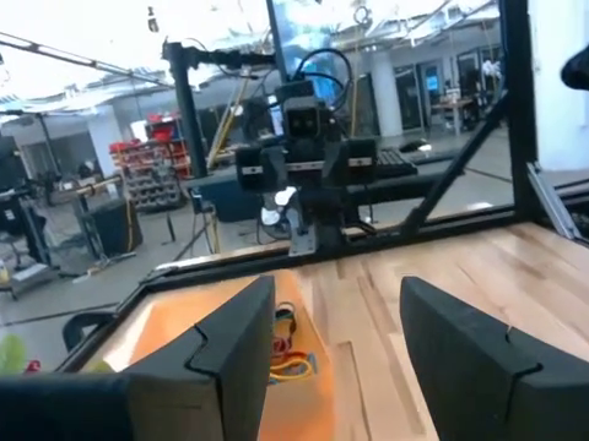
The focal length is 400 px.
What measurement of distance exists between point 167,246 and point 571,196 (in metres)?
4.235

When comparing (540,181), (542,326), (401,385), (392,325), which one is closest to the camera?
(401,385)

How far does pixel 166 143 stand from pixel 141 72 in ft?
2.459

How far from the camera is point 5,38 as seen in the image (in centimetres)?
362.8

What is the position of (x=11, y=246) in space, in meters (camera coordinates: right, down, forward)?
(-2.930, 0.274, 4.140)

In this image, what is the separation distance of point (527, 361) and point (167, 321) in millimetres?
527

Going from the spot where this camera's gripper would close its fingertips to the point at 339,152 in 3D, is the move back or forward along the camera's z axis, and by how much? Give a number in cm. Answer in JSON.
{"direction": "forward", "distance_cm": 39.5}

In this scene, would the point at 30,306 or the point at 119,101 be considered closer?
the point at 30,306

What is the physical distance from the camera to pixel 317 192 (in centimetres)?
70.4

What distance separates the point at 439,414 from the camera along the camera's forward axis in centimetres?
8.2

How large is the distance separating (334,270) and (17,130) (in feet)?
14.980

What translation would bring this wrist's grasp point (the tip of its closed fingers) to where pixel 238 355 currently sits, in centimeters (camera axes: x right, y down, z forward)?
(-2.2, 0.3, -4.2)

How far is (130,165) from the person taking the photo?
4.375 metres

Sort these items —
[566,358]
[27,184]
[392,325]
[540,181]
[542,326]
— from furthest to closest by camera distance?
[27,184] → [540,181] → [392,325] → [542,326] → [566,358]

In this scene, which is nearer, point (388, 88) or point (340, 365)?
point (340, 365)

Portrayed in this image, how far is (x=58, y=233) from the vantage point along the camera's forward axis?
444.9 centimetres

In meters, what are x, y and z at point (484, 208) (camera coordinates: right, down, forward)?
(0.360, -0.022, 0.744)

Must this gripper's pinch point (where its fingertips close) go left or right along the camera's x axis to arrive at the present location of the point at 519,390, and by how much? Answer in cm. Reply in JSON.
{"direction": "right", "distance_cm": 2.0}

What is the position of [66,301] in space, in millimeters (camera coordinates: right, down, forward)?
(-1938, 695, 3396)

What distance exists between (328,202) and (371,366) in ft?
1.159

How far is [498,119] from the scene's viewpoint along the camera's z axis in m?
0.653

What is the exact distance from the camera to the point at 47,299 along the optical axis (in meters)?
3.534

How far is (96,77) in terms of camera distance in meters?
4.055

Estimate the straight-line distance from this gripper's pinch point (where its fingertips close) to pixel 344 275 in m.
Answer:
0.549

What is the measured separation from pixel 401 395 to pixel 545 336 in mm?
165

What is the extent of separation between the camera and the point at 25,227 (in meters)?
4.038

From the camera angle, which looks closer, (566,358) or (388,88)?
(566,358)
